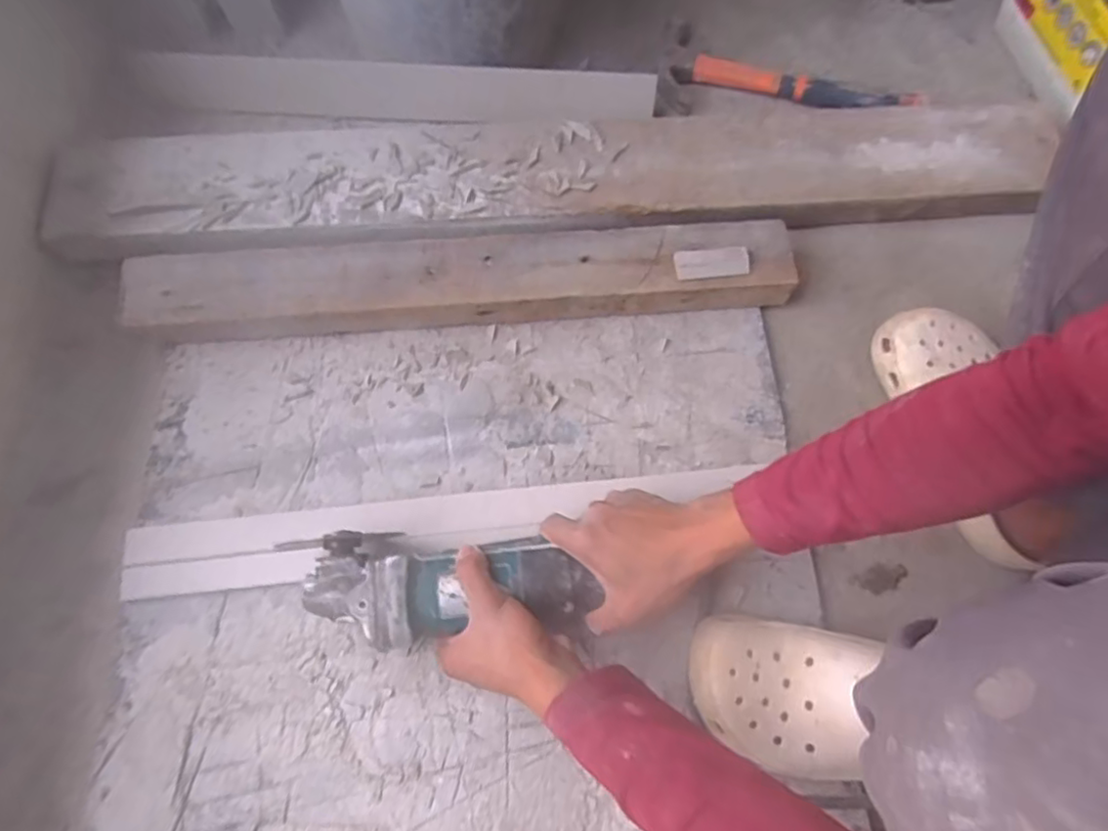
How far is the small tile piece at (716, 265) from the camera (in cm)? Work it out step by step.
Edges: (674, 266), (750, 259)
Actual size ≈ 7.7 cm
Apparent size = √((750 - 674)² + (266 - 259)²) = 76 px
Focal length ≈ 630 px
Depth = focal length × actual size / apparent size = 630 × 7.7 / 76 = 63.8 cm
